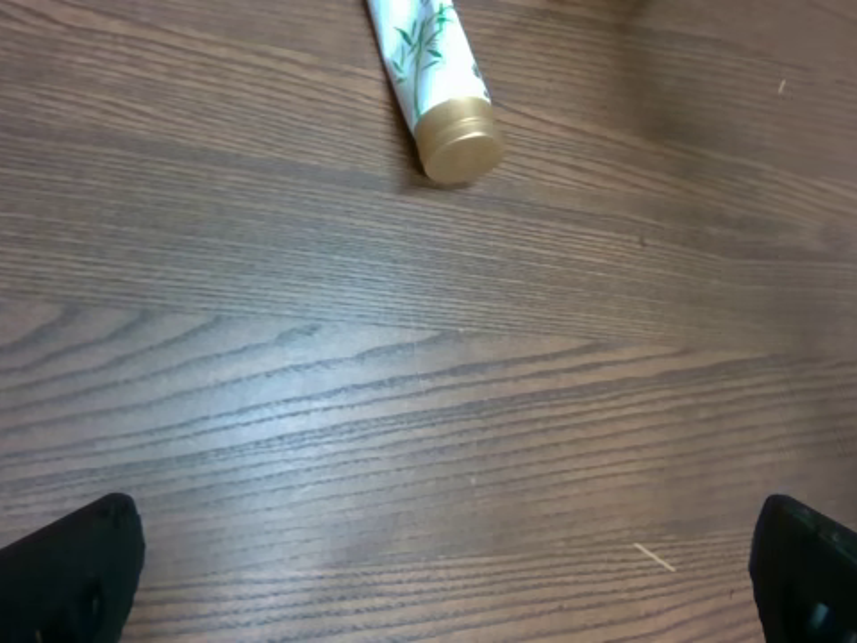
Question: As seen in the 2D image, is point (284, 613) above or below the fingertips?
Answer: below

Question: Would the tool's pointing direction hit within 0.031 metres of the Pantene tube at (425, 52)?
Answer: no

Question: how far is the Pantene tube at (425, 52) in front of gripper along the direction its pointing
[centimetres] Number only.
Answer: 30

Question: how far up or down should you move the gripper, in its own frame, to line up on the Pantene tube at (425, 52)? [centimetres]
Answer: up by 7

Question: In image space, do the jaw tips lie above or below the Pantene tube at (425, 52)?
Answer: below

